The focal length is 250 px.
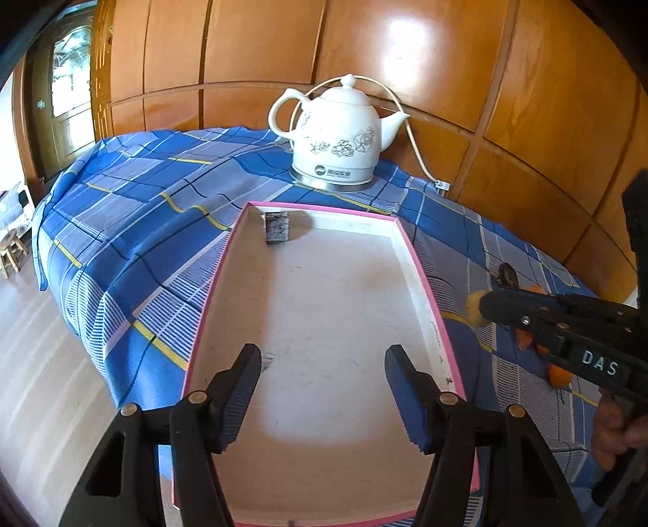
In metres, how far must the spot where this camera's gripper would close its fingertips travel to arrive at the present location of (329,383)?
0.058

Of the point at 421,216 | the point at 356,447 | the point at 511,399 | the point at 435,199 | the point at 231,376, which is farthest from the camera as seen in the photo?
the point at 435,199

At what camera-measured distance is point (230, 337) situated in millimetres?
185

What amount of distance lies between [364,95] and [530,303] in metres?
0.388

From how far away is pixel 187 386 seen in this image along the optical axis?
0.127 metres

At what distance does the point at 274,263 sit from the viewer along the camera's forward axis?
0.248 meters

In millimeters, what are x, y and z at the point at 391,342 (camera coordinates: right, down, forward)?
(60, 51, 204)

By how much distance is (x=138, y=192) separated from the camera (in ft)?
1.094

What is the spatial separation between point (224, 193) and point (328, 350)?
27.3 centimetres

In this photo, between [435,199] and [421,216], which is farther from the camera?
[435,199]

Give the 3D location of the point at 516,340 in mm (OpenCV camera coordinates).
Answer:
(243, 72, 234)

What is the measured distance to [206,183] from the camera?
342mm

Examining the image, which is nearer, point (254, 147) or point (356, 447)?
point (356, 447)

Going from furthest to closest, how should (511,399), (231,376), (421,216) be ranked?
(421,216) → (511,399) → (231,376)

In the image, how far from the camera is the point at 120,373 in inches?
5.80

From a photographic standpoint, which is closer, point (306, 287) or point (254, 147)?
point (306, 287)

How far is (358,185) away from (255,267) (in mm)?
251

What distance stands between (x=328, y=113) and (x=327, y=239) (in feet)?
0.679

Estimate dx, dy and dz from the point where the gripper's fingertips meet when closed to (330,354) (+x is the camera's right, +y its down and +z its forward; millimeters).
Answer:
(7, 22, 59)

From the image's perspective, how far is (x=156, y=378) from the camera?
0.153 m

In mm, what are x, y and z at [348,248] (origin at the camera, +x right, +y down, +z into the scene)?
(30, -39, 283)

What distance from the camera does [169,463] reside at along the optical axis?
11.2cm

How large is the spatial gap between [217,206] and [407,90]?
1.460 ft

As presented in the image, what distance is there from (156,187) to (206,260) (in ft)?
0.809

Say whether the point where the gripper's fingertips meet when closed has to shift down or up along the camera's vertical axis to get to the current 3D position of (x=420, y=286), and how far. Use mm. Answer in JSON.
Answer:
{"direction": "up", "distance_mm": 31}

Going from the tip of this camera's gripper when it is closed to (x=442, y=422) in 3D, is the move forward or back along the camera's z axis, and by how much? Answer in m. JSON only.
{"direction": "back", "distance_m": 0.066}

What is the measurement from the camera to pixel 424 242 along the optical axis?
0.309 meters
